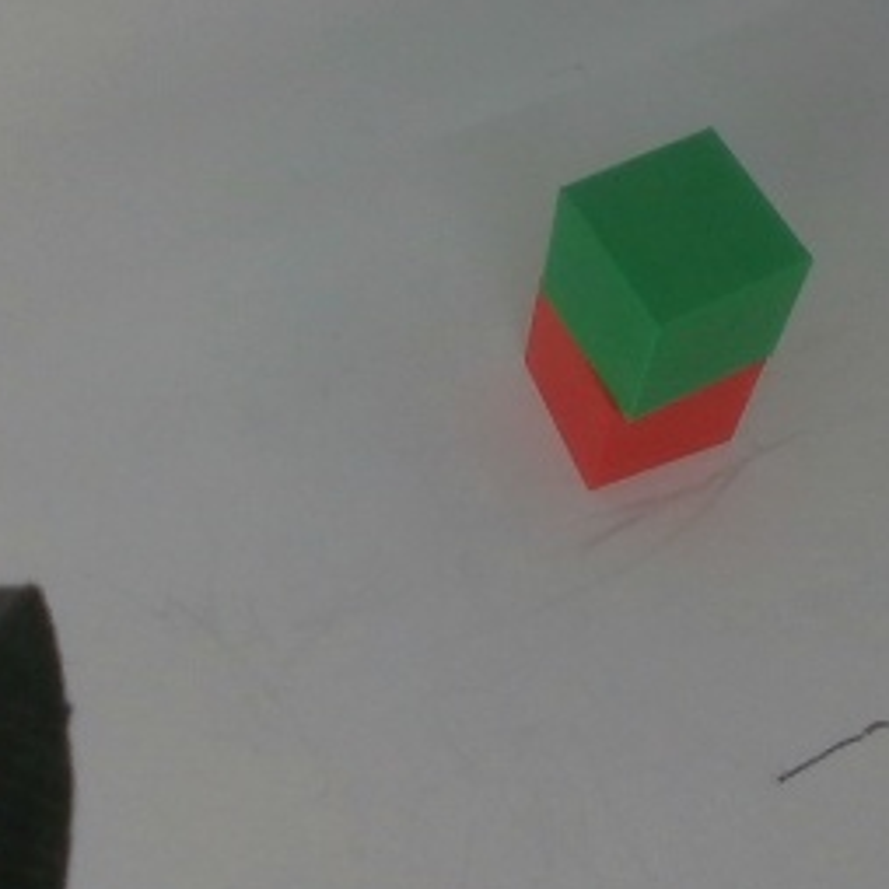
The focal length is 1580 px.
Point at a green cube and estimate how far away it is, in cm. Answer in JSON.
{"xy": [677, 257], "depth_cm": 40.5}
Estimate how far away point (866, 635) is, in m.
0.47
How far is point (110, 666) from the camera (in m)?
0.45
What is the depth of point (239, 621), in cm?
46.1
